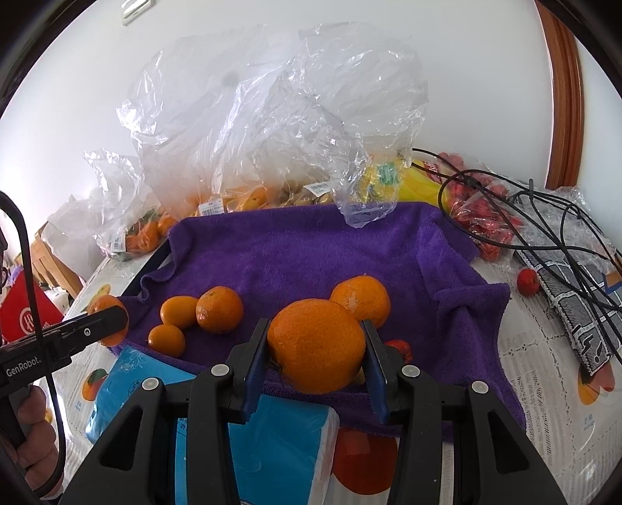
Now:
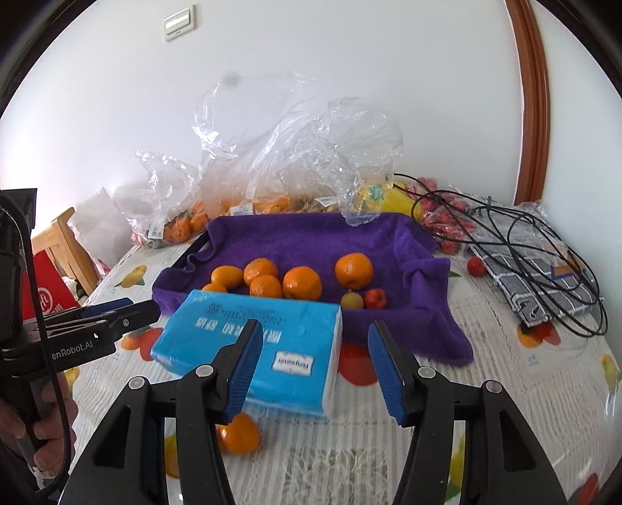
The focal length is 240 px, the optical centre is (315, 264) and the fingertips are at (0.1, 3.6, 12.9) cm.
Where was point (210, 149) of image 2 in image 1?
[135, 136]
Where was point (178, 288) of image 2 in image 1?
[130, 323]
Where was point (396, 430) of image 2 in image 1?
out of view
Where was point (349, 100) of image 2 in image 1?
[334, 27]
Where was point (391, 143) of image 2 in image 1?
[408, 101]
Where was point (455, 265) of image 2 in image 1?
[501, 279]
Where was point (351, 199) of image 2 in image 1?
[352, 185]
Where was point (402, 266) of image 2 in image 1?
[434, 292]
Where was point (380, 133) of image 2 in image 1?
[390, 86]
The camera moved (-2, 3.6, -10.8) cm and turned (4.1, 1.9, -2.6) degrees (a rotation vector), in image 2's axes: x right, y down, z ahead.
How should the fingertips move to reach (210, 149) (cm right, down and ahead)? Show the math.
Match in image 1: (135, 136)
Lens distortion: too large to triangulate
Estimated depth ~ 24.7 cm
Right of the camera ~ -12.8 cm
Down from the camera ~ -14.0 cm
Offset = (right, down, depth) - fingertips = (-12.8, -14.0, 24.7) - (0.1, 3.6, 12.9) = (-12.9, -17.6, 11.8) cm
If I closed now, would that point be between the fingertips? no
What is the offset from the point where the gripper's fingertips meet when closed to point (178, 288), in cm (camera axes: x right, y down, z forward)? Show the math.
Match in image 1: (130, 323)
Lens distortion: too large to triangulate
Estimated depth ~ 29.9 cm
Right of the camera ~ -19.4 cm
Down from the camera ~ 3.4 cm
Offset = (right, down, depth) - fingertips = (-19.4, 3.4, 29.9) - (0.1, 3.6, 12.9) = (-19.5, -0.2, 17.0) cm
If I closed now, would that point be between the fingertips? no
